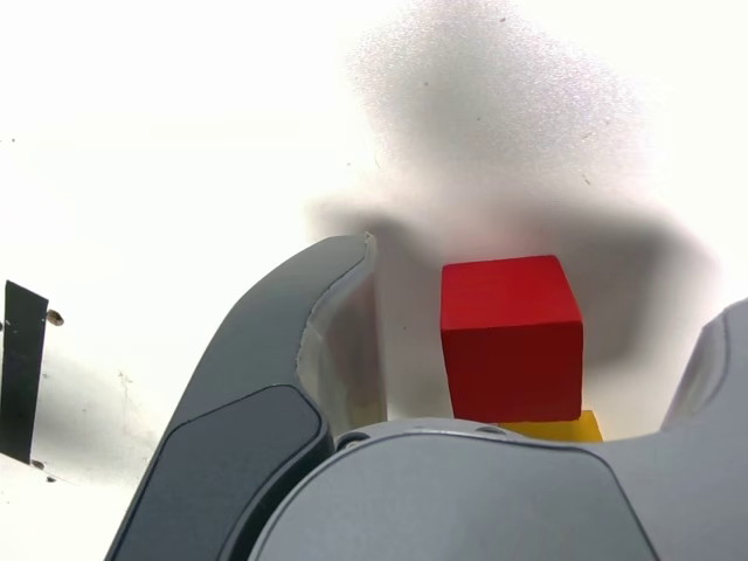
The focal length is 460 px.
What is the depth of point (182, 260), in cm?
18.4
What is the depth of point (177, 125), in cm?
15.5
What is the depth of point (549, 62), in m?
0.127
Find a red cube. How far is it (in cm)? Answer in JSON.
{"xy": [511, 336], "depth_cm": 12.3}
